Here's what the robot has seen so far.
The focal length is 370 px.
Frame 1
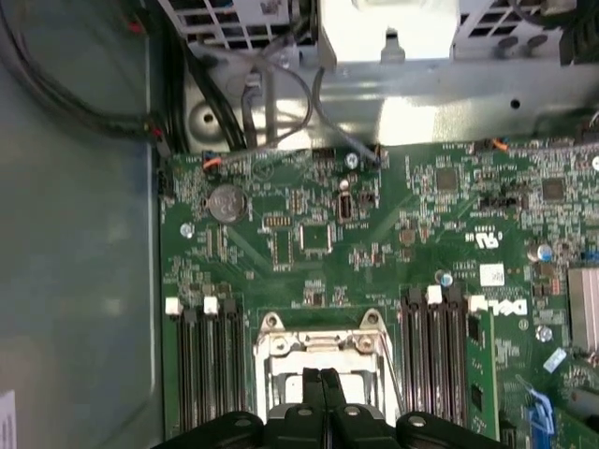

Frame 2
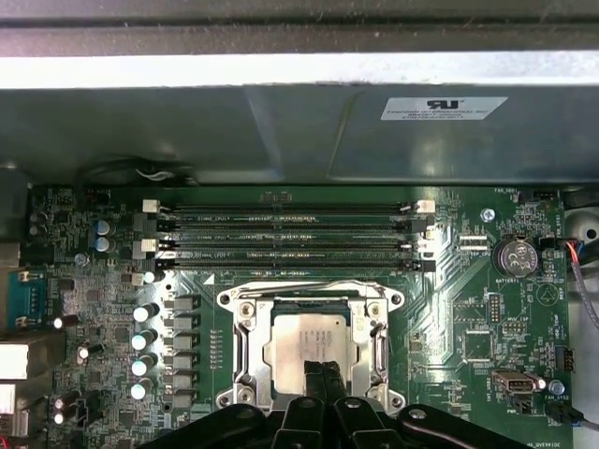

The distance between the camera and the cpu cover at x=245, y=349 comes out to 0.198 metres.
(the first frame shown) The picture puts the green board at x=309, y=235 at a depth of 0.208 metres.
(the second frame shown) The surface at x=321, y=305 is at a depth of 0.199 metres.
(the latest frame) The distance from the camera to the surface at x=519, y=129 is 0.118 metres.
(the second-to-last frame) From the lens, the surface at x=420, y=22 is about 0.127 metres away.
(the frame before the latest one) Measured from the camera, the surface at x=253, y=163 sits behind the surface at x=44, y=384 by 0.089 metres.
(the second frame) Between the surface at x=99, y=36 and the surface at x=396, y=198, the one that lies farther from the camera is the surface at x=396, y=198.
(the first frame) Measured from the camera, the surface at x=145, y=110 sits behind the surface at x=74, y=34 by 0.060 metres.
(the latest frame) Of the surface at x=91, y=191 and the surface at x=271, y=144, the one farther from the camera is the surface at x=91, y=191.
